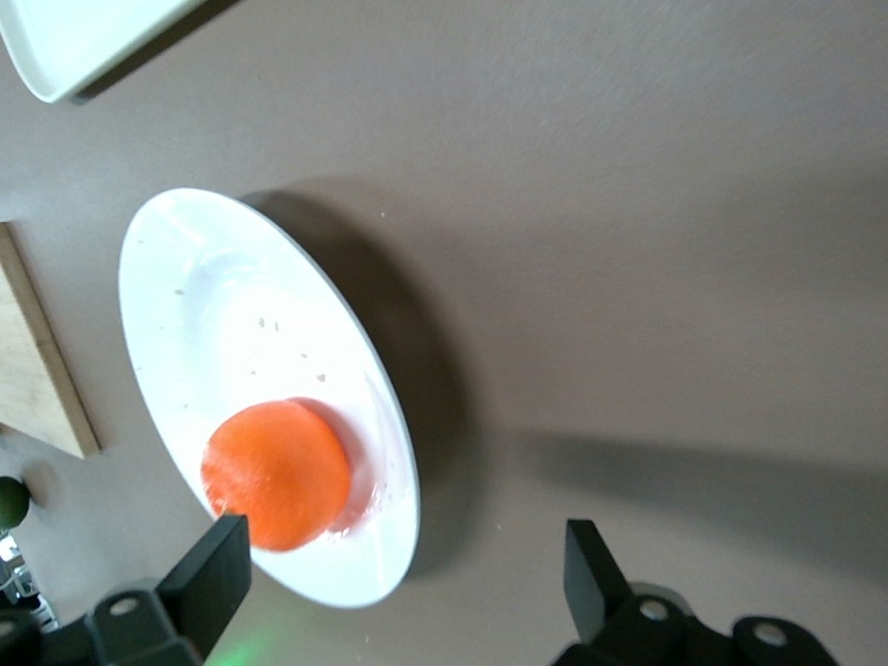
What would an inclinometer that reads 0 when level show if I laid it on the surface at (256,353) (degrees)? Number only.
2
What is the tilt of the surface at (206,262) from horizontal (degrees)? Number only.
33
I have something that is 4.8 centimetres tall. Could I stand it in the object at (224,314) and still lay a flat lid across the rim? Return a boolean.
false
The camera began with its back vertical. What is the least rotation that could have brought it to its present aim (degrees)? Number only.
48
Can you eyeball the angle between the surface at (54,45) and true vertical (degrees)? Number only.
88
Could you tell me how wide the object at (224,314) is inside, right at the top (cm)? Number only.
21.2
